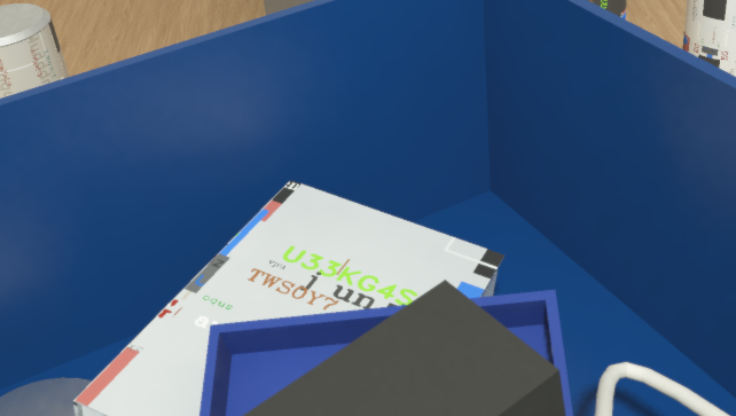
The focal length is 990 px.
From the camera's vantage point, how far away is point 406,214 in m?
0.638

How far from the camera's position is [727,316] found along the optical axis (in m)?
0.480

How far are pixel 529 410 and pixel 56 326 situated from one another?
31.9 centimetres

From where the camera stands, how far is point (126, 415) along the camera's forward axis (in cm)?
40.4

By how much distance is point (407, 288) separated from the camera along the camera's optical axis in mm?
481

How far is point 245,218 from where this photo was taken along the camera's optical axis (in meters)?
0.579

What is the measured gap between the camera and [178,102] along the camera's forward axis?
20.50 inches

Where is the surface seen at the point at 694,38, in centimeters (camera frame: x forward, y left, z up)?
(71.0, -23.4, 12.2)

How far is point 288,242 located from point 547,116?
171mm

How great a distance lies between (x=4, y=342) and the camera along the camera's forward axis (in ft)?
1.782

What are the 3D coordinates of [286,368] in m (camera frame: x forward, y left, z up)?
(0.415, 0.034, -0.067)

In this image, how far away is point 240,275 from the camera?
0.479 metres

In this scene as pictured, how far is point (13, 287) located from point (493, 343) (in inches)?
11.72

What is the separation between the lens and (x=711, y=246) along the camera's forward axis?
472 mm

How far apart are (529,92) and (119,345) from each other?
28.0cm

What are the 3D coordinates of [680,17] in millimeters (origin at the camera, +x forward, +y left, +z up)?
(2668, -845, 515)
